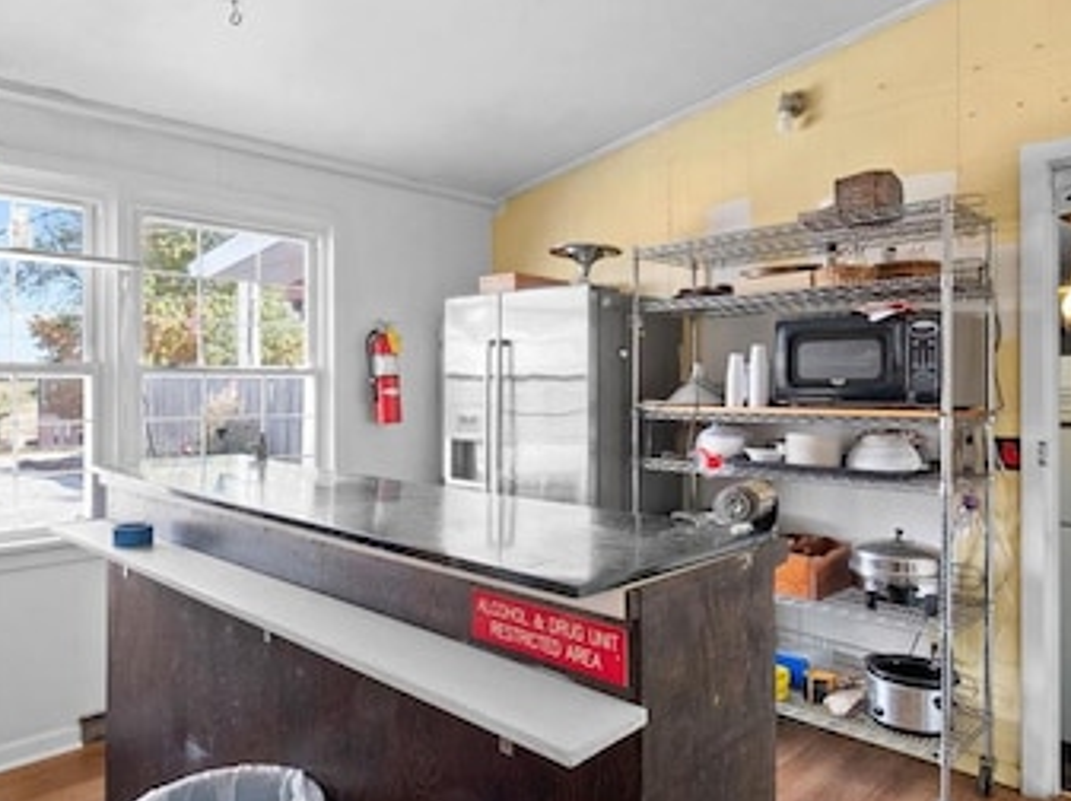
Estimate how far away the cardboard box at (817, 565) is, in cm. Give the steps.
Endpoints: (774, 575), (852, 575)
Real size ≈ 28.9 cm
Size in the image = 852 - 774 = 78 px
Focal length ≈ 820 px
Depth = focal length * real size / size in the image = 820 * 28.9 / 78 = 303.8 cm
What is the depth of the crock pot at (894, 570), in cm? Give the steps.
Endpoints: (851, 569), (940, 569)
Real size ≈ 30.8 cm
Size in the image = 940 - 851 = 89 px
Depth = focal length * real size / size in the image = 820 * 30.8 / 89 = 283.8 cm
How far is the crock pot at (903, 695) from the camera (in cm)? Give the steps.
Endpoints: (904, 653), (904, 734)
Real size ≈ 26.8 cm
Size in the image = 734 - 653 = 81 px
Depth = focal length * real size / size in the image = 820 * 26.8 / 81 = 271.3 cm
